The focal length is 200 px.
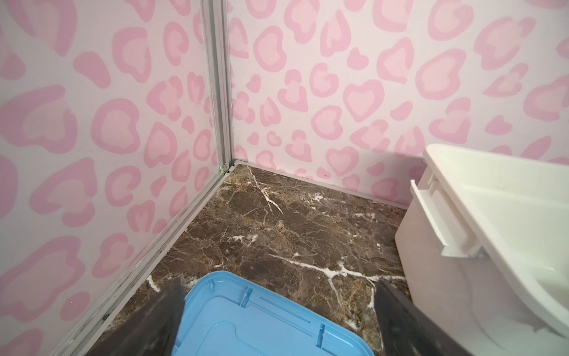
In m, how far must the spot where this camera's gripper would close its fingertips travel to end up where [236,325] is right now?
0.208

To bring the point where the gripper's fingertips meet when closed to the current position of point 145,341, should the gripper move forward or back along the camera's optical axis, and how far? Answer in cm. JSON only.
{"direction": "back", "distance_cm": 2.5}

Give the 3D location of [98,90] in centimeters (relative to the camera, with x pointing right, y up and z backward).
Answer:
(-21.3, 9.7, -23.6)

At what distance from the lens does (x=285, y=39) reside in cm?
37.3

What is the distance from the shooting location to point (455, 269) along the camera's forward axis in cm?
20.9

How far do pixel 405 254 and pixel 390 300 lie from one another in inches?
11.61

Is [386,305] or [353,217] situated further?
[353,217]

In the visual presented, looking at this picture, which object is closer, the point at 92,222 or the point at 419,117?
the point at 92,222

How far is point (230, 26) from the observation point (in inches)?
15.29

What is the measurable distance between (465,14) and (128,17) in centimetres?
46.2

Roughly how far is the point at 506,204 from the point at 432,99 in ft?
0.628

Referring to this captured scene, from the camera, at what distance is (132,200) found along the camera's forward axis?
0.317 metres

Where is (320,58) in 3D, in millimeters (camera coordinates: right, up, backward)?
(81, 207, -373)

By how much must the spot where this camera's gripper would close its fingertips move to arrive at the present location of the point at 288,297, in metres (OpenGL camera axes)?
(0.017, -0.111, -0.195)

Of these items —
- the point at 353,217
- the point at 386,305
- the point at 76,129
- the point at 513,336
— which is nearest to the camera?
the point at 386,305

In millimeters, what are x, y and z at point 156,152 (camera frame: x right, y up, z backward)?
(-205, 40, -341)

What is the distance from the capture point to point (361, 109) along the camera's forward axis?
396 millimetres

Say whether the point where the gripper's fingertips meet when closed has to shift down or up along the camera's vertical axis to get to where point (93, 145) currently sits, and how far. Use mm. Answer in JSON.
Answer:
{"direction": "up", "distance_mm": 87}

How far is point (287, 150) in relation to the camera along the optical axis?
49.9cm

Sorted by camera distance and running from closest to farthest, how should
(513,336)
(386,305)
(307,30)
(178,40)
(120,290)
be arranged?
(386,305), (513,336), (120,290), (178,40), (307,30)

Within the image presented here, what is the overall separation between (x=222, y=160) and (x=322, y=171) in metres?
0.267

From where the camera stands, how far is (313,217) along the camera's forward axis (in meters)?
0.400

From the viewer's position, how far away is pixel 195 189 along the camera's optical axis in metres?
0.471

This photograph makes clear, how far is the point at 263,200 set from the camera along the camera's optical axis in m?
0.426

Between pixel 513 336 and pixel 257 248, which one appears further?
pixel 257 248

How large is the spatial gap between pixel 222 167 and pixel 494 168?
1.751 feet

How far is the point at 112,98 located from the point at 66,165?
9.1 cm
